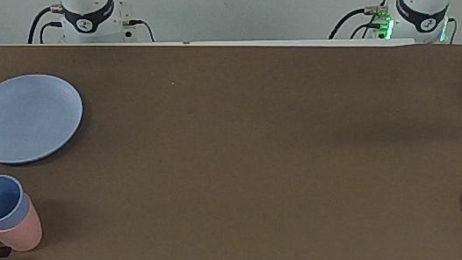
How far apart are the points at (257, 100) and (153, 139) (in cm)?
23.6
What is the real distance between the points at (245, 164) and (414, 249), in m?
0.351
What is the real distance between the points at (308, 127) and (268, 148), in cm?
9.9
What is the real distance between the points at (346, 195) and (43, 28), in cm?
92.9
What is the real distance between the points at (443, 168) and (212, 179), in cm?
45.2
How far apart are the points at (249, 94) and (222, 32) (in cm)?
93.2
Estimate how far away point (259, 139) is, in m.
1.096
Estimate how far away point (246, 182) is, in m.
1.033
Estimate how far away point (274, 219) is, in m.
0.991
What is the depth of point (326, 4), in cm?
194.6
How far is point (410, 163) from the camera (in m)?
1.068
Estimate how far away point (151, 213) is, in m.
0.991
